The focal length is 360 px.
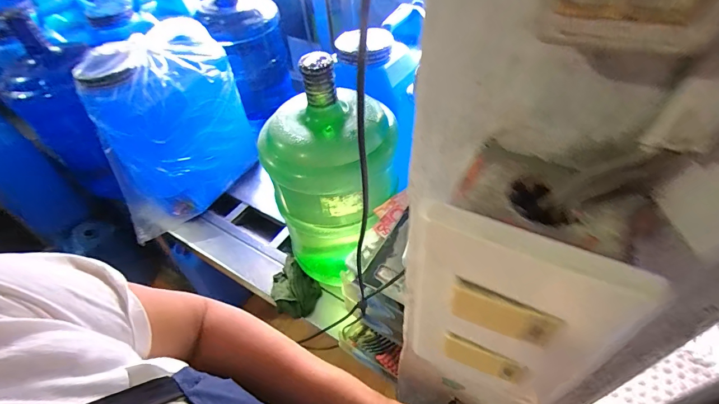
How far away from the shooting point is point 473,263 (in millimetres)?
121

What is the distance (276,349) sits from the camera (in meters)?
0.348

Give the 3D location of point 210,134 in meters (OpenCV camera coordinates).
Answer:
(-0.382, -0.173, 0.938)

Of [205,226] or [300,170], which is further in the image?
[205,226]

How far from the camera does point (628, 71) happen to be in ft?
0.354

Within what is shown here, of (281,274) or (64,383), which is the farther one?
(281,274)

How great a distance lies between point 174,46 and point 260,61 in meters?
0.349

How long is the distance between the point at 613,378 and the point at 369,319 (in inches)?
14.70

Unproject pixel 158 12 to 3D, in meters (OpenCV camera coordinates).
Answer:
(-0.628, -0.595, 1.141)

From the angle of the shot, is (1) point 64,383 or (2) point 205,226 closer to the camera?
(1) point 64,383

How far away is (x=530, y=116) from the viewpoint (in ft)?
0.438

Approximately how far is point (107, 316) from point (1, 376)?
0.073 m

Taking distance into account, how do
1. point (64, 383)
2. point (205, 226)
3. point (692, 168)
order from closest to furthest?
1. point (692, 168)
2. point (64, 383)
3. point (205, 226)

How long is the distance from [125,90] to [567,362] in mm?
867

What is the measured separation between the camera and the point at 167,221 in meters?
1.010

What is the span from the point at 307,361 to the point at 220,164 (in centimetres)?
76.8

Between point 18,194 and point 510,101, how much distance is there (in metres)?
1.539

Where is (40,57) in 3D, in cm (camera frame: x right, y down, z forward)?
(-75.9, -34.3, 86.7)

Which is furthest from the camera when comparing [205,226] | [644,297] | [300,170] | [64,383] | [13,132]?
[13,132]

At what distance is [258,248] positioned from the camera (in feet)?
3.089

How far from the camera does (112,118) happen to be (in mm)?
770

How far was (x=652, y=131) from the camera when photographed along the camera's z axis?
10.9 centimetres

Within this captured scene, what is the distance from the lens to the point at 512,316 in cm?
12.6
